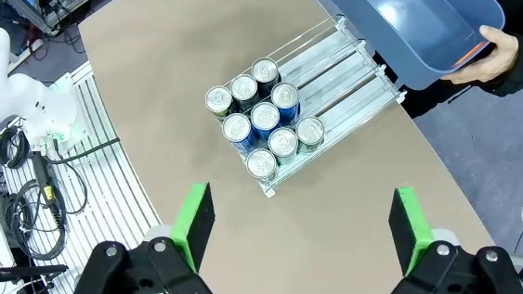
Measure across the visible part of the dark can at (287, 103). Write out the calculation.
Real size ≈ 4.5 cm
Opposite edges: (273, 103), (298, 103)
Apparent size = 298 - 273 = 25 px
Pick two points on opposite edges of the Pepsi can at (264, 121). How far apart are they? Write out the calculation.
Real size ≈ 4.8 cm
Opposite edges: (252, 121), (279, 121)
Apparent size = 279 - 252 = 27 px
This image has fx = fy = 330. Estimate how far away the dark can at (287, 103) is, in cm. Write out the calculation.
Depth = focal length * real size / apparent size = 330 * 4.5 / 25 = 59.4 cm
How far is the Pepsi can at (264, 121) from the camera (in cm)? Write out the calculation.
Depth = focal length * real size / apparent size = 330 * 4.8 / 27 = 58.7 cm
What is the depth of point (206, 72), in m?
0.77
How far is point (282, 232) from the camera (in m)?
0.66
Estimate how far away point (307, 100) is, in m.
0.74
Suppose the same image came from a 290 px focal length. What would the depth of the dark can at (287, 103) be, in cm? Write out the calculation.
Depth = focal length * real size / apparent size = 290 * 4.5 / 25 = 52.2 cm
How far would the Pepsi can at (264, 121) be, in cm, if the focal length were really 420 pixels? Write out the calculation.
Depth = focal length * real size / apparent size = 420 * 4.8 / 27 = 74.7 cm
